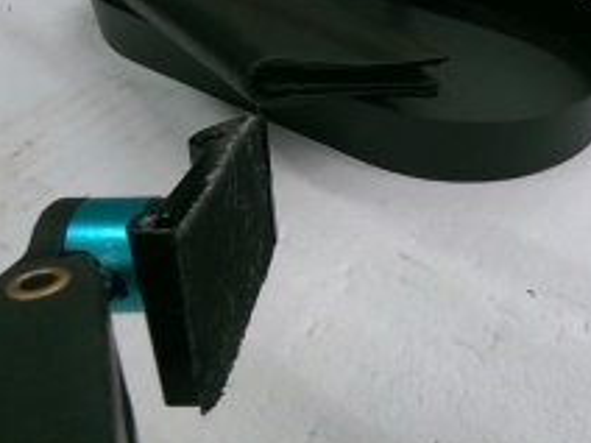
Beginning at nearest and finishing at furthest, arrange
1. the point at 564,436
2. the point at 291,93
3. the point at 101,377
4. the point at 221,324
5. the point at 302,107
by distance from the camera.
the point at 101,377, the point at 221,324, the point at 564,436, the point at 291,93, the point at 302,107

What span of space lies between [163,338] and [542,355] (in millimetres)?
134

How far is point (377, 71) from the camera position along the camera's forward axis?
23.3 centimetres

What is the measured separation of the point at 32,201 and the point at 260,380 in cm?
12.4

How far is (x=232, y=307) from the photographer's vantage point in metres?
0.10

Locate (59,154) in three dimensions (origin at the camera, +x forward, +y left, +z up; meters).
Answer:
(0.271, 0.096, 0.028)

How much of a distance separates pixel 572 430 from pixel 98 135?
0.22 m

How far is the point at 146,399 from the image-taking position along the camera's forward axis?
0.18m

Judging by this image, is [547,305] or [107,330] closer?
[107,330]

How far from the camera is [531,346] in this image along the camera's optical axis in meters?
0.18

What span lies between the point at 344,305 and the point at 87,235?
0.397ft

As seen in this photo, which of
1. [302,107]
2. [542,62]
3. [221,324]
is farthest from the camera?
[542,62]

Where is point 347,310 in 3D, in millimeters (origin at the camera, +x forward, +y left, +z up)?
(198, -17, -29)

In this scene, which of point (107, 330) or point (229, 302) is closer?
point (107, 330)

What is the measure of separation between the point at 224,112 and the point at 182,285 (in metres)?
0.21

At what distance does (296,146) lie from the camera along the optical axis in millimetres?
261

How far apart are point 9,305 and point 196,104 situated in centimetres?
22.7

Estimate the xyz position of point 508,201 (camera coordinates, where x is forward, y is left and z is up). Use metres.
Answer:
(0.224, -0.082, 0.007)

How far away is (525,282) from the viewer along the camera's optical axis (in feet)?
0.65

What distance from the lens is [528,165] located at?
229 millimetres

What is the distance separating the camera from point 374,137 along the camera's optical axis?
0.24 metres

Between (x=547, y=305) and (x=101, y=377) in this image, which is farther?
(x=547, y=305)

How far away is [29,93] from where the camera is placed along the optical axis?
31.0 centimetres
